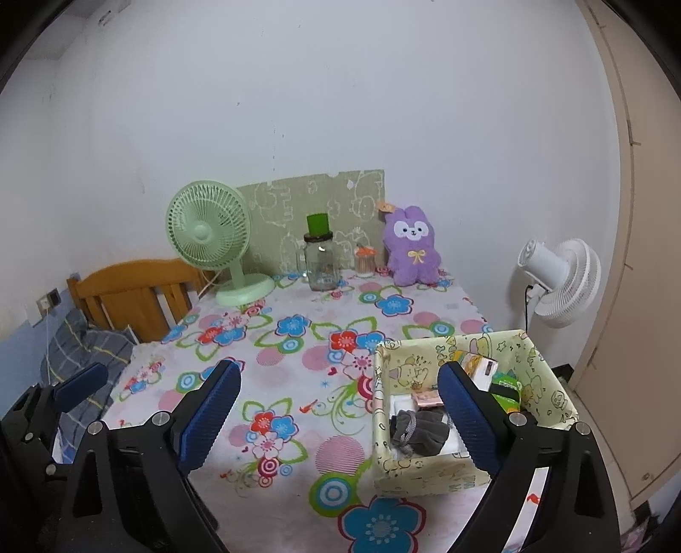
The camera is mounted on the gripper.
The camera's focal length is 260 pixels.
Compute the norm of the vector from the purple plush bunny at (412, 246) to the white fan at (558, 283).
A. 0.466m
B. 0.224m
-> A
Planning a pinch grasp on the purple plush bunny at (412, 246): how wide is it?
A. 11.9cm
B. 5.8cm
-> A
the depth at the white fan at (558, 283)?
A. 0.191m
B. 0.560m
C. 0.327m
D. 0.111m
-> B
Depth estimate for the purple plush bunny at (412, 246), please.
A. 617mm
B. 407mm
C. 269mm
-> A
